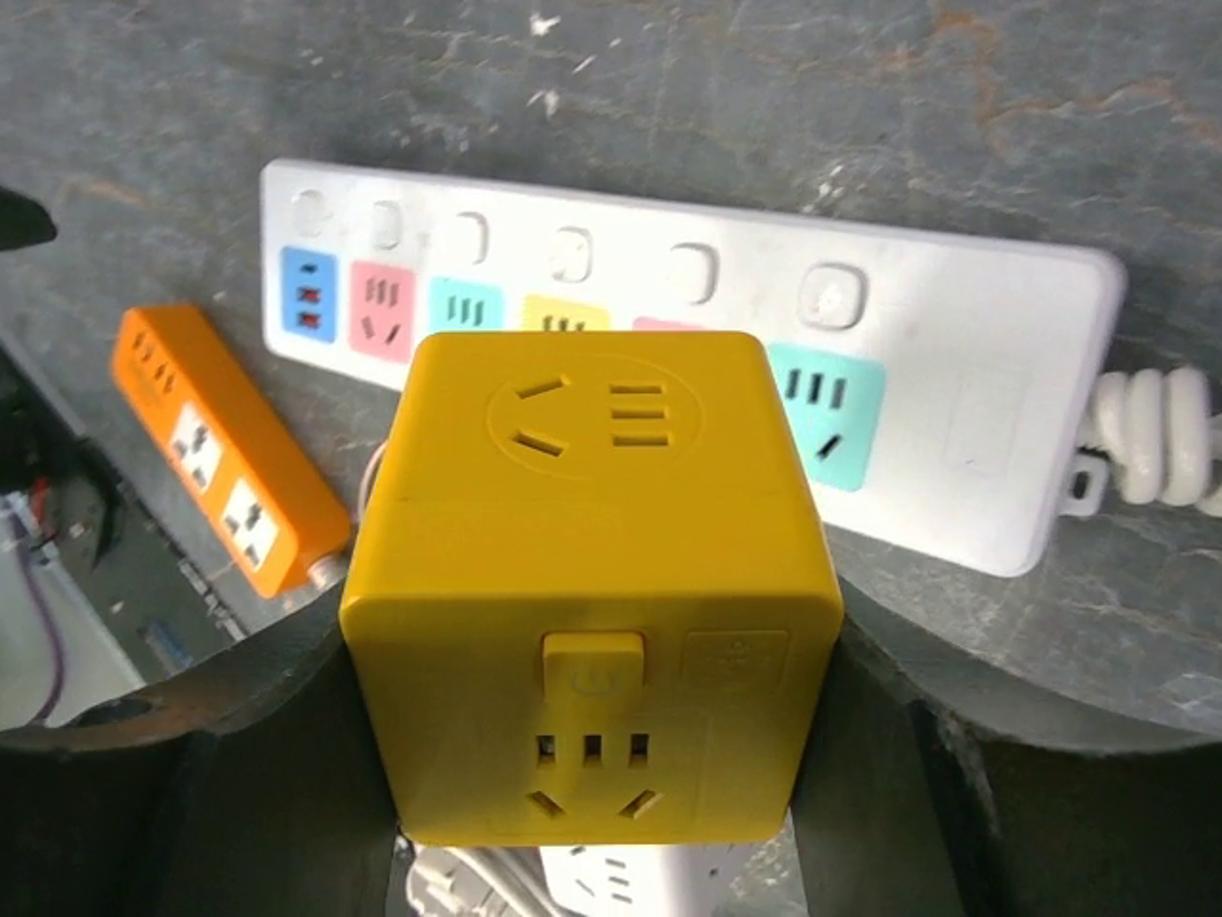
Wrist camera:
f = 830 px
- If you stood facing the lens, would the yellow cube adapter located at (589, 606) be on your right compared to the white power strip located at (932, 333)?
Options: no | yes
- yes
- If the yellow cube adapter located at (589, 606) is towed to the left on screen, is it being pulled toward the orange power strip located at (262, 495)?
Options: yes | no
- yes
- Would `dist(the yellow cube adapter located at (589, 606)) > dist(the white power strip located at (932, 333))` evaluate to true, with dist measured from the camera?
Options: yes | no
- no
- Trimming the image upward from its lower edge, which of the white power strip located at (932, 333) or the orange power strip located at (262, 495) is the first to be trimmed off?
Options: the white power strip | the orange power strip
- the orange power strip
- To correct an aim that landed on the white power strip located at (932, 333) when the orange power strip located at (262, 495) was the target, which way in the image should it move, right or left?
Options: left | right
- left
